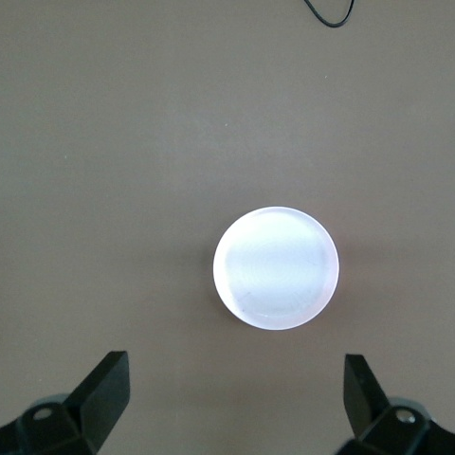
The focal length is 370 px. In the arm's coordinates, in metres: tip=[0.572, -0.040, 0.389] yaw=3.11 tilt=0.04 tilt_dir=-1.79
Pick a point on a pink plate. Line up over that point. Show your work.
Pink plate: at (276, 269)
Where the gripper would land: (252, 248)
Gap right in the image ≈ 0.034 m
Gap up in the image ≈ -0.032 m
Image right, in the arm's axes = (cos(yaw), sin(yaw)) = (cos(3.11), sin(3.11)) = (-1.000, 0.032)
Image up, in the arm's axes = (-sin(yaw), cos(yaw)) = (-0.032, -1.000)
Move = gap right × image right + gap up × image up = 0.034 × (-1.000, 0.032) + (-0.032) × (-0.032, -1.000) = (-0.033, 0.033) m
Goal = tip + move = (0.572, -0.040) + (-0.033, 0.033) = (0.539, -0.007) m
Distance to move = √((-0.033)² + 0.033²) = 0.047 m
Lined up before moving (within 0.02 m)? 0.047 ≥ 0.02, so no
